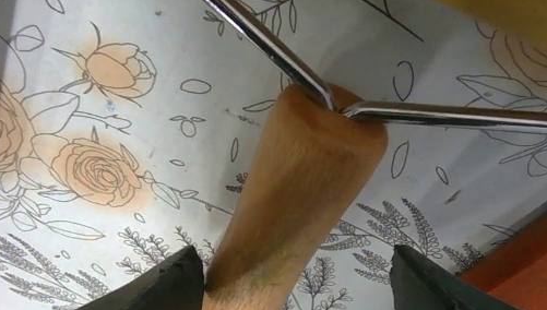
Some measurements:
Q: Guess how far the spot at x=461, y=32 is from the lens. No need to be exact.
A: 11 cm from the camera.
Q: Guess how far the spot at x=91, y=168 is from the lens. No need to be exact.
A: 15 cm from the camera.
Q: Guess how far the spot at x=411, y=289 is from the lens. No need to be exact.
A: 12 cm from the camera.
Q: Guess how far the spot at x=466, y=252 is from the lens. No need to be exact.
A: 15 cm from the camera.
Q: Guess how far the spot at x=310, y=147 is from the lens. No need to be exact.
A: 10 cm from the camera.
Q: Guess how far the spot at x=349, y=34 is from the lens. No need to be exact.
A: 12 cm from the camera.
